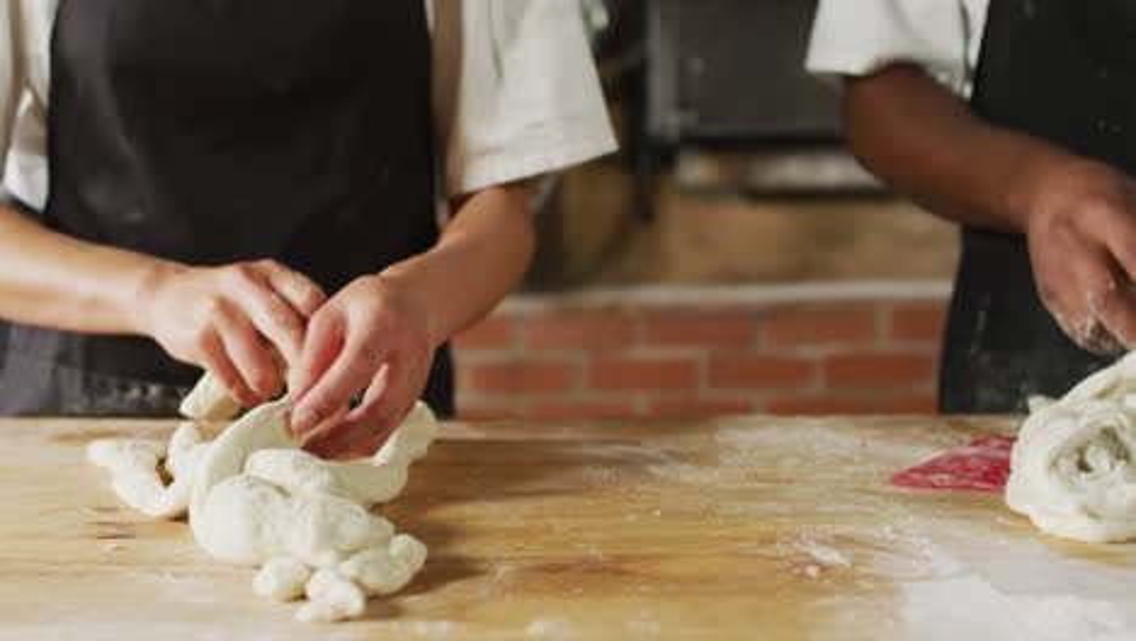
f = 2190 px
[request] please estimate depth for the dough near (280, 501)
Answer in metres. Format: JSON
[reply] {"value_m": 1.43}
